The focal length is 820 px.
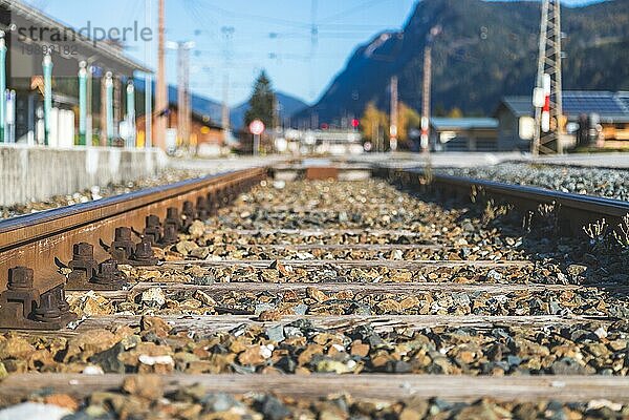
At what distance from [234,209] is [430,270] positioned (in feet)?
18.1

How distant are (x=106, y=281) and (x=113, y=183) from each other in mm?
12036

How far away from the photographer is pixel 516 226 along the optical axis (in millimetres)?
7777

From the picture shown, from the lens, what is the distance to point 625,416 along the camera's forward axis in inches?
91.9

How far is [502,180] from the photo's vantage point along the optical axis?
1412 cm

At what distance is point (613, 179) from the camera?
37.2ft

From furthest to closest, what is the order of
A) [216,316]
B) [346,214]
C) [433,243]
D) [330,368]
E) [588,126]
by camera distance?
[588,126], [346,214], [433,243], [216,316], [330,368]

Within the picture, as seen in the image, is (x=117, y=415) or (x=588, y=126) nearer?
(x=117, y=415)

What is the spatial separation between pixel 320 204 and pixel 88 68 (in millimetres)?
16613

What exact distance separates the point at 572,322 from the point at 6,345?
2.26m

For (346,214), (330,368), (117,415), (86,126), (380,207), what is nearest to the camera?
(117,415)

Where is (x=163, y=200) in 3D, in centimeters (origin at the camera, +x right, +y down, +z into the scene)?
(-142, -9, 764)

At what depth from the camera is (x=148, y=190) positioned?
7.80 meters

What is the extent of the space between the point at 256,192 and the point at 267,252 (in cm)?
837

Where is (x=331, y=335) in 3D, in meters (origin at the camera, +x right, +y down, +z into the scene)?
(0.07, 0.49, 3.17)

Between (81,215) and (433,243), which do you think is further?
(433,243)

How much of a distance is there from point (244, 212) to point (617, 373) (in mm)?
7291

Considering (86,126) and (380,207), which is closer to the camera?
(380,207)

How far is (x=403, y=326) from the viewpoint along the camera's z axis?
3369 mm

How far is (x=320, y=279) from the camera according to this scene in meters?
4.76

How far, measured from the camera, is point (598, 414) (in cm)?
235

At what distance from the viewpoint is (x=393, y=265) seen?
207 inches

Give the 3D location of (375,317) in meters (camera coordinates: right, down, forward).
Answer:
(0.26, 0.46, 3.46)
